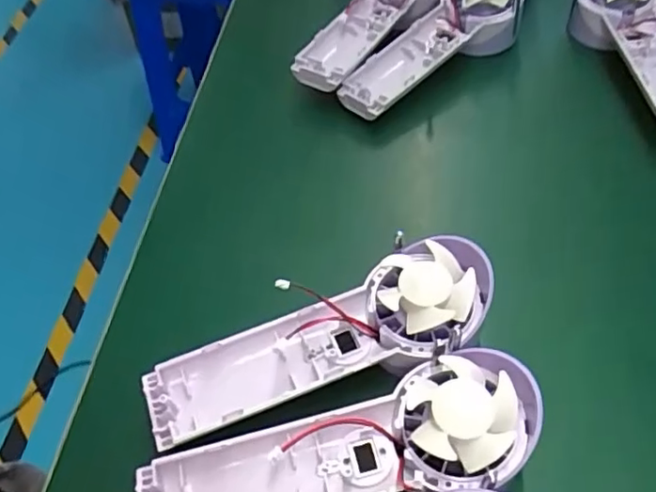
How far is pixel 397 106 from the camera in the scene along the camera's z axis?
433 mm

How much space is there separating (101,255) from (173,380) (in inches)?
43.49

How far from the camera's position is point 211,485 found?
27.1 centimetres

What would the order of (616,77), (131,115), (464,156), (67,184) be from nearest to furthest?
(616,77) → (464,156) → (131,115) → (67,184)

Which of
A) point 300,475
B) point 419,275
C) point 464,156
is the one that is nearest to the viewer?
point 300,475

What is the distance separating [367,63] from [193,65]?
116.8cm

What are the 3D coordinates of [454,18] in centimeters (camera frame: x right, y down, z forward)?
(10.0, -17.8, 47.2)

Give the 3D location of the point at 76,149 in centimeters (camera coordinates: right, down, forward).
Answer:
(-71.0, -27.4, 175.0)

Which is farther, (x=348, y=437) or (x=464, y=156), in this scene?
(x=464, y=156)

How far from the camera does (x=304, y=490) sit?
26.7cm

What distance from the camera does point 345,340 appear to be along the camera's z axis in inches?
12.41

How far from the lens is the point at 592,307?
21.63 inches

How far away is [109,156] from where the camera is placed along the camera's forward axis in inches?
65.98

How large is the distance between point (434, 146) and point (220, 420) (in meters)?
0.289

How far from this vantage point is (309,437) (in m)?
0.273

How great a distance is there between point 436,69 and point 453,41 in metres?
0.025

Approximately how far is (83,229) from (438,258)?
5.264 feet

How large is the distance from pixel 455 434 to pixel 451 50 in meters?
0.306

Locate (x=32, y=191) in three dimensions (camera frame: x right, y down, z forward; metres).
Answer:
(-0.880, -0.162, 1.848)

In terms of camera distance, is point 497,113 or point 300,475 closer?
point 300,475

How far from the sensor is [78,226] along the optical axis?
1742 millimetres

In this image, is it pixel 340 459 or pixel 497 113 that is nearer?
pixel 340 459

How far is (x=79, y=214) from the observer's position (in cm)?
173.4
